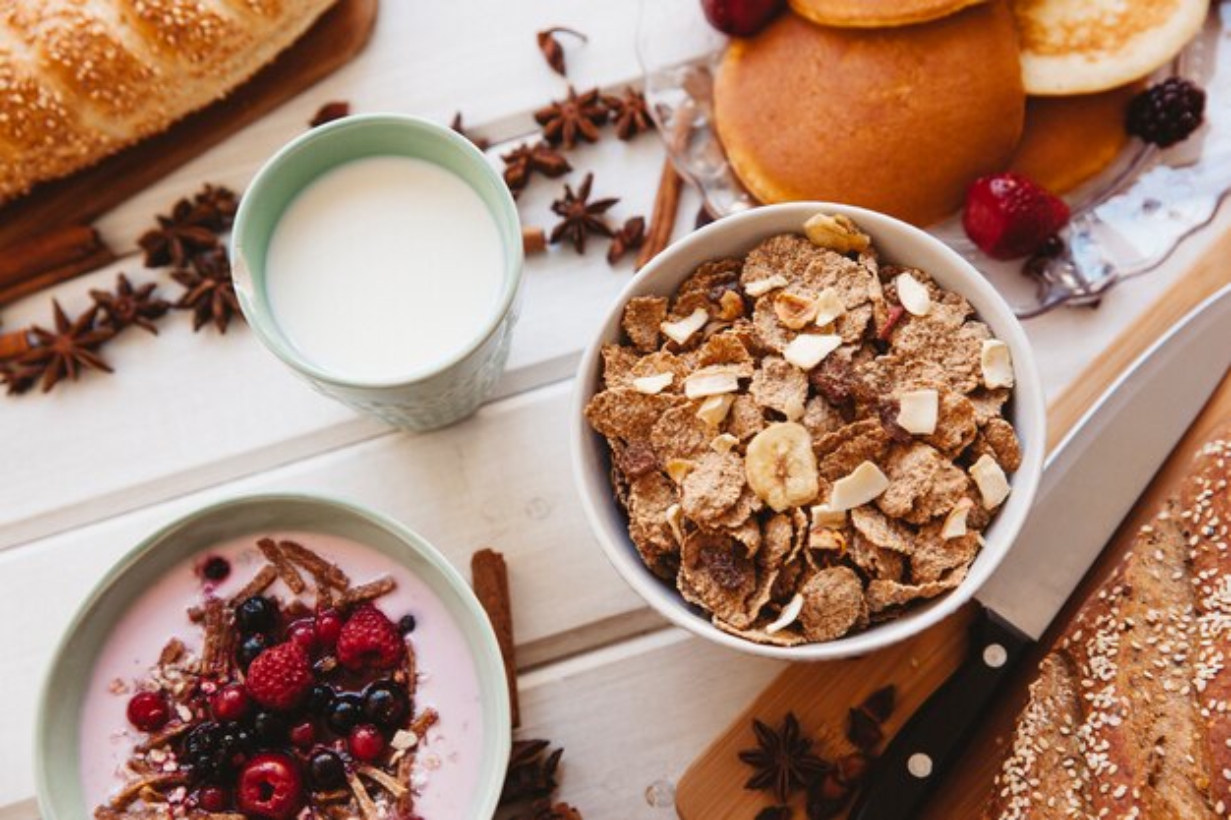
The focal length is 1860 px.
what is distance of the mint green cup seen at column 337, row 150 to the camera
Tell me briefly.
Approximately 23.4 inches.
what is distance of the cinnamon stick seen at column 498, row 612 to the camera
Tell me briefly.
Approximately 24.8 inches.
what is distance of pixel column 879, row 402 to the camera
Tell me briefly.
Approximately 21.6 inches.
